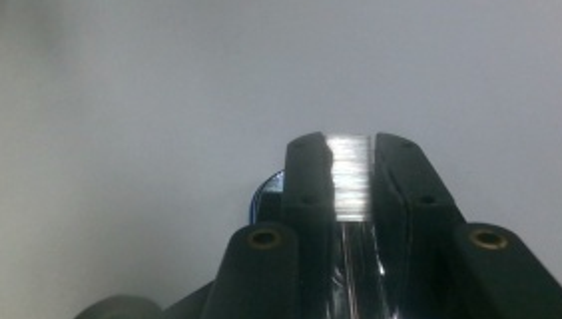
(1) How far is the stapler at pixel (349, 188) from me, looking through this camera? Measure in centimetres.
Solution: 9.9 cm
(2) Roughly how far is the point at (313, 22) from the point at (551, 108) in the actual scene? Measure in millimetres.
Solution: 113 mm
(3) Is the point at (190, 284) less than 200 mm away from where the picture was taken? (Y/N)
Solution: Y
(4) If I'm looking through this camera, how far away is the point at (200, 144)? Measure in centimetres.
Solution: 17.3 cm
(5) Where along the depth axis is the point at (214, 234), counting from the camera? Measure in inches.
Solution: 6.1 in
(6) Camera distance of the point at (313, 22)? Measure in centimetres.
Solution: 20.7 cm
